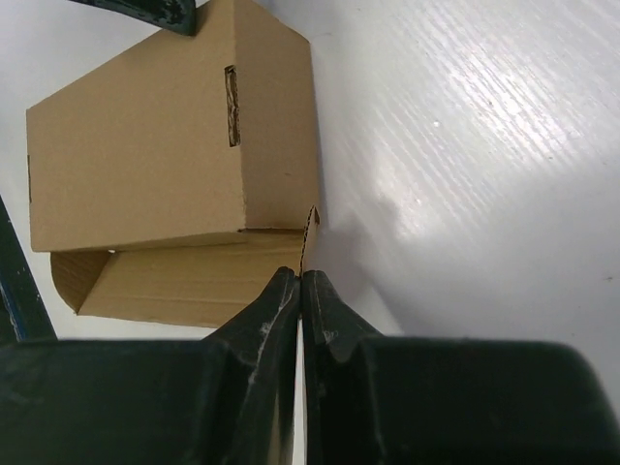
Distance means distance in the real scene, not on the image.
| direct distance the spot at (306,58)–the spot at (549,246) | 13.4 cm. |
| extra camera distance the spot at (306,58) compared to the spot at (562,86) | 4.6 cm. |
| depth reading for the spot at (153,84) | 17.1 cm. |
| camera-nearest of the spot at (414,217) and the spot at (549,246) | The spot at (549,246). |
